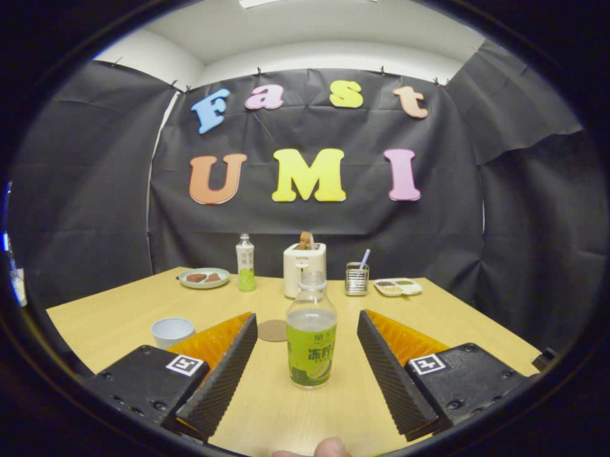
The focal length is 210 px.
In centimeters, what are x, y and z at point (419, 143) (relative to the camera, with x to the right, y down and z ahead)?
(55.6, -48.1, 80.2)

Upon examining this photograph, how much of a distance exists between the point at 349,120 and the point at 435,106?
54.6cm

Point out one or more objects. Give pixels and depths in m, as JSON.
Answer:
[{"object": "round brown coaster", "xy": [272, 330], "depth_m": 0.390}, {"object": "small white cup", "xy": [172, 331], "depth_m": 0.240}, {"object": "pale wooden counter", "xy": [462, 317], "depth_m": 0.349}, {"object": "green label", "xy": [311, 339], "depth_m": 0.174}]

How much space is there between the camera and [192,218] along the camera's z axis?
3.053 feet

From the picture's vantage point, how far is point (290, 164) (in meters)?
0.92

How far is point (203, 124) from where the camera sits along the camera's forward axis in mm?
956

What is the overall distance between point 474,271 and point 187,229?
4.759 feet

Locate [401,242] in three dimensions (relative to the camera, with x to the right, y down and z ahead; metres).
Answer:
(0.434, 0.072, 0.845)

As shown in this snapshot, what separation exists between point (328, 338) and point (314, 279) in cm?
7.4

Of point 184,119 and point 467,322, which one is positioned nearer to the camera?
point 467,322

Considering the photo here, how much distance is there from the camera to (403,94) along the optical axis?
2.660 feet

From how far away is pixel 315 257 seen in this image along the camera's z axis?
57.3 cm

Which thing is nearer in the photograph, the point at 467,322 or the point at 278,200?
the point at 467,322

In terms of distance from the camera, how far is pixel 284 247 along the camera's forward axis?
2.971 feet

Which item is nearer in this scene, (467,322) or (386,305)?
(467,322)

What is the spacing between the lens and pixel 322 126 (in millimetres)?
908

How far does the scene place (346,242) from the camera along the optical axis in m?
0.89

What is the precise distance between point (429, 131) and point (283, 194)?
0.84 metres
